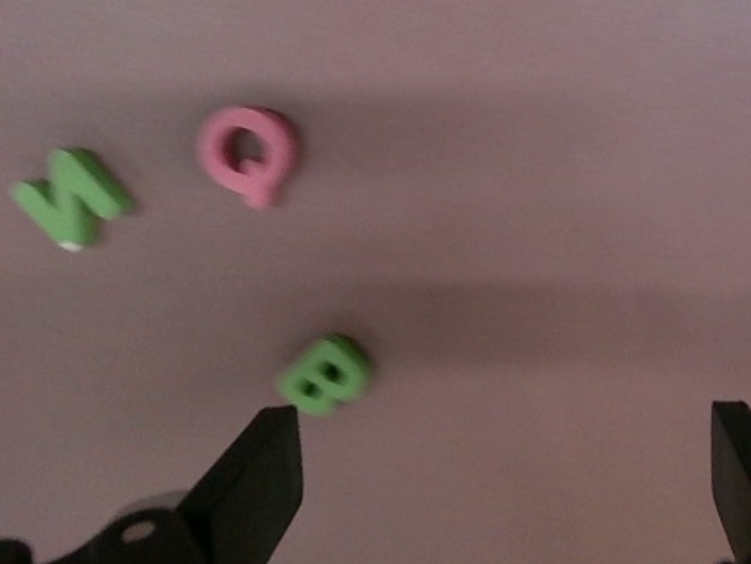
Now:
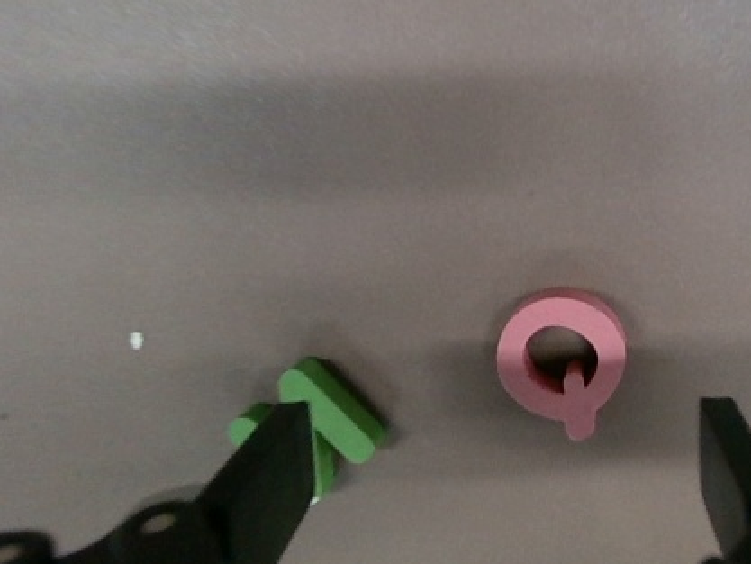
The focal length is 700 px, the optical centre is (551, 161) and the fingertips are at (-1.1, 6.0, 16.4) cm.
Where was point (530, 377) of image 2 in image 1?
[219, 160]
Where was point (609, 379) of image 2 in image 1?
[274, 165]
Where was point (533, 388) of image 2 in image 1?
[223, 168]
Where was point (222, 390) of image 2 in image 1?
[9, 162]
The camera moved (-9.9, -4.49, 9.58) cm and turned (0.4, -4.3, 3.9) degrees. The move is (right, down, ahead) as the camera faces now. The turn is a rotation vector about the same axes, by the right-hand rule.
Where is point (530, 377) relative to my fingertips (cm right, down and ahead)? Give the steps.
Same point in image 1: (219, 160)
Lens distortion: small
Corrected for the turn = (219, 160) rotated by (-0.4, 4.3, -3.9) degrees = (282, 185)
Disparity in x = 282 − 530 = -248 px
Pixels from centre = 282 − 551 = -269 px
Depth = (focal length × move right − pixels from centre × move ahead) ÷ disparity = (700 × (-9.9) − (-269) × 9.58) ÷ (-248) = (-6930 − (-2577.02)) ÷ (-248) = -4352.98 ÷ (-248) = 17.6 cm
Right of the camera = (x − centre x) × depth ÷ focal length = (530 − 551) × 17.6 ÷ 700 = -0.5 cm
Down from the camera = (y − centre y) × depth ÷ focal length = (377 − 161) × 17.6 ÷ 700 = 5.4 cm
From the fingertips = (right, down, depth) − fingertips = (-0.5, 5.4, 17.6) − (-1.1, 6.0, 16.4) = (0.6, -0.6, 1.2) cm
If I closed now, would that point be between the fingertips? maybe
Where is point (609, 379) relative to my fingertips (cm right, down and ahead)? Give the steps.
Same point in image 1: (274, 165)
Lens distortion: small
Corrected for the turn = (274, 165) rotated by (-0.4, 4.3, -3.9) degrees = (334, 186)
Disparity in x = 334 − 609 = -275 px
Pixels from centre = 334 − 551 = -217 px
Depth = (focal length × move right − pixels from centre × move ahead) ÷ disparity = (700 × (-9.9) − (-217) × 9.58) ÷ (-275) = (-6930 − (-2078.86)) ÷ (-275) = -4851.14 ÷ (-275) = 17.6 cm
Right of the camera = (x − centre x) × depth ÷ focal length = (609 − 551) × 17.6 ÷ 700 = 1.5 cm
Down from the camera = (y − centre y) × depth ÷ focal length = (379 − 161) × 17.6 ÷ 700 = 5.5 cm
From the fingertips = (right, down, depth) − fingertips = (1.5, 5.5, 17.6) − (-1.1, 6.0, 16.4) = (2.6, -0.5, 1.2) cm
If I closed now, would that point be between the fingertips? maybe
